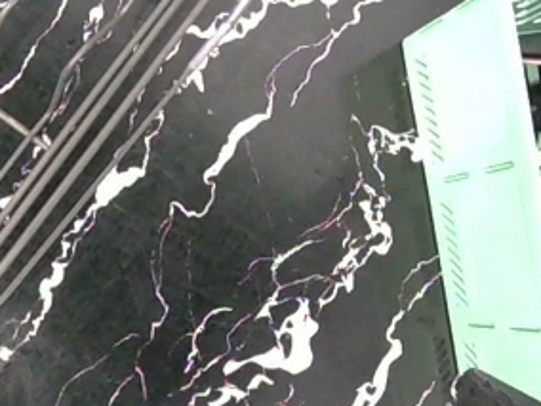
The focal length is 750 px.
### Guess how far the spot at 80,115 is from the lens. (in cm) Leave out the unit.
36.2

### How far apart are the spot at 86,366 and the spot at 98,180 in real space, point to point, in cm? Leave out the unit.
9.2

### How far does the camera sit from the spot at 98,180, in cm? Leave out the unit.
37.0

